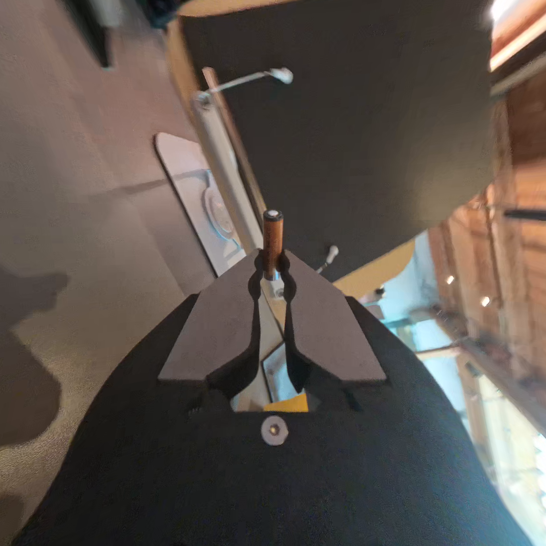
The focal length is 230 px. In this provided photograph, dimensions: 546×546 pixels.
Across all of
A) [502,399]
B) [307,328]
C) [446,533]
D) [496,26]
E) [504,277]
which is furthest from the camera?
[502,399]

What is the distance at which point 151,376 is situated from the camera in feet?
0.211

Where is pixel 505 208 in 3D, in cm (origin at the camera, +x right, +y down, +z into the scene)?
(295.4, -82.0, 291.5)

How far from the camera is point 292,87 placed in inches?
8.92

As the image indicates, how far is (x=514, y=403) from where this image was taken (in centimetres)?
378.8

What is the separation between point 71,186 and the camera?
163 mm

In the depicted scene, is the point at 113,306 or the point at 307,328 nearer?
the point at 307,328

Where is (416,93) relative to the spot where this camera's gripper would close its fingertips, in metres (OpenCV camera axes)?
(0.182, -0.212, 0.137)

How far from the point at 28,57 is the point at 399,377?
11.35 inches

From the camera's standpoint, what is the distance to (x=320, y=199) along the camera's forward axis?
0.869 feet

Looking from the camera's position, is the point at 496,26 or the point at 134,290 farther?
the point at 496,26

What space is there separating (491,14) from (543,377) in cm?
580.6

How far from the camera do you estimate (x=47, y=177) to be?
149mm

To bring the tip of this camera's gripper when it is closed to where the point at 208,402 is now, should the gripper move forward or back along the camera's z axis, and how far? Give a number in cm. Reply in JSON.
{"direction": "back", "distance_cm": 9.5}

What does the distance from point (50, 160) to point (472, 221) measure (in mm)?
5808

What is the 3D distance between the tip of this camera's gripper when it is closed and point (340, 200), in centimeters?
16.5

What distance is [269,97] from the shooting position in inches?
8.70

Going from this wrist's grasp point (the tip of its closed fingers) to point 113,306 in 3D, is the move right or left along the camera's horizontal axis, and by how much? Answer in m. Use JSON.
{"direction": "left", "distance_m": 0.116}

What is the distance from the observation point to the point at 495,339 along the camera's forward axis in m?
4.647

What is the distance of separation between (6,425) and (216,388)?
12.0cm

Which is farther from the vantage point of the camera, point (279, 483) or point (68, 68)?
point (68, 68)

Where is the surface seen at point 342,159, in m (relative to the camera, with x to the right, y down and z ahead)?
(0.081, -0.131, 0.264)

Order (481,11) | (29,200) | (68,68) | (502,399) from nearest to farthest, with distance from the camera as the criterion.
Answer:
1. (29,200)
2. (68,68)
3. (481,11)
4. (502,399)

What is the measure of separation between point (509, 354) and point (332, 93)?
631.9 centimetres

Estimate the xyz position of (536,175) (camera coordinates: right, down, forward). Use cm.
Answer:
(325.8, -120.6, 282.9)

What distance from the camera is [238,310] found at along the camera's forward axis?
0.087 metres
